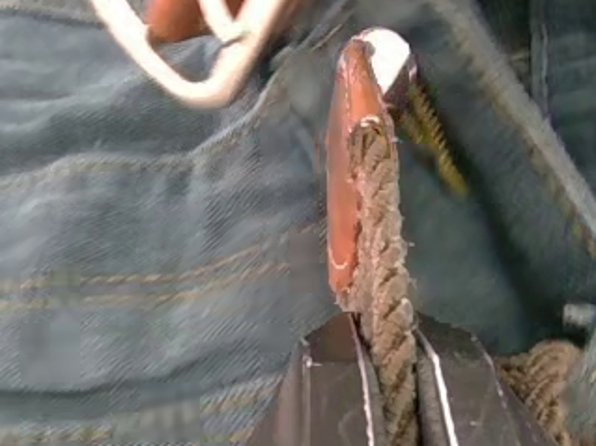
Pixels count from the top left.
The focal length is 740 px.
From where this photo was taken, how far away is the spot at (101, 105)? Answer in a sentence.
In this image, the depth of the spot at (101, 105) is roughly 19.6 cm.

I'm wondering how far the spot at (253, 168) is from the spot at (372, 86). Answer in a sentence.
In the real scene, the spot at (372, 86) and the spot at (253, 168) are separated by 6.4 cm, point to point.

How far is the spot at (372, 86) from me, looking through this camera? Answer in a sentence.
Relative to the camera, the spot at (372, 86) sits at a depth of 10.7 cm.

